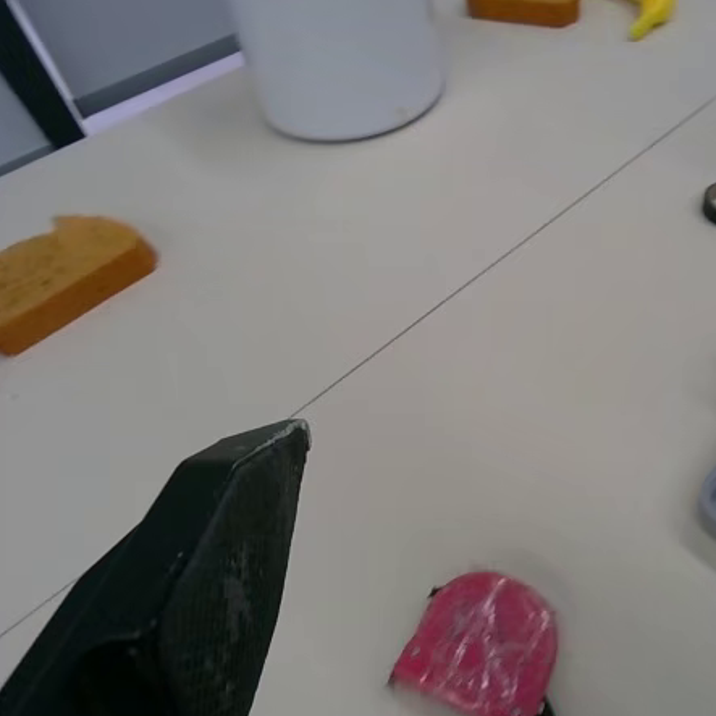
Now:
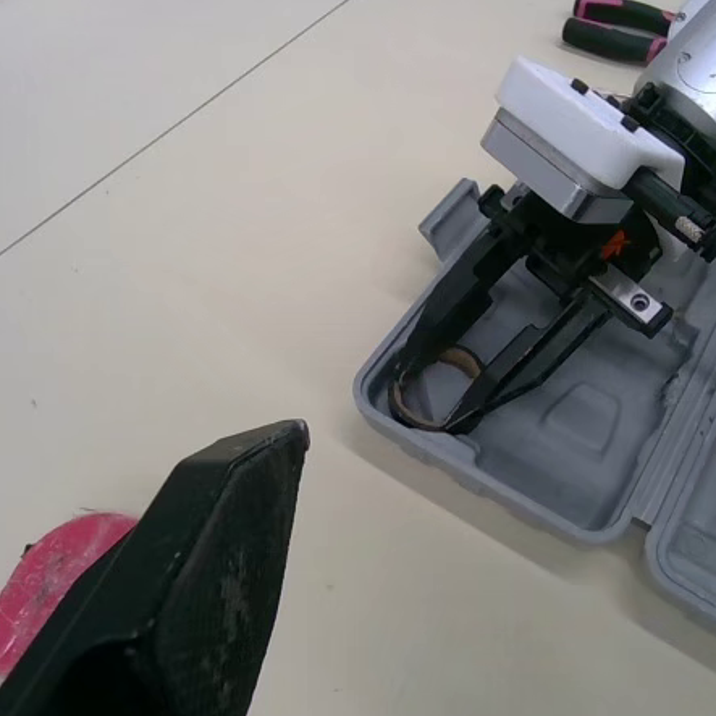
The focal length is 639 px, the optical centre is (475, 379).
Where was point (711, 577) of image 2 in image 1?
out of view
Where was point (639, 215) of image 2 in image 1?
out of view
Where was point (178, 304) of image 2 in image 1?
[530, 401]
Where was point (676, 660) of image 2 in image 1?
out of view
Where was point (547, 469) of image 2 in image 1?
out of view
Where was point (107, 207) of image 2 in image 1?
[468, 313]
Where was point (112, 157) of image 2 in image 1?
[469, 272]
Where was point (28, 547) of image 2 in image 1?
[435, 589]
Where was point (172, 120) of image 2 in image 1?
[514, 244]
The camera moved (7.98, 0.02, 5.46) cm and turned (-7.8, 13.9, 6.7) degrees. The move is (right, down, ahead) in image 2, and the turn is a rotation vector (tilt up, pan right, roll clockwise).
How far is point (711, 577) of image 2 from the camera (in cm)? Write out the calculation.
In image 1: out of view, so can't triangulate
Depth by eye ≈ 23.3 cm
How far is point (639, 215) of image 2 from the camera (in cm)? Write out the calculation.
In image 1: out of view, so can't triangulate
Depth by eye ≈ 21.6 cm
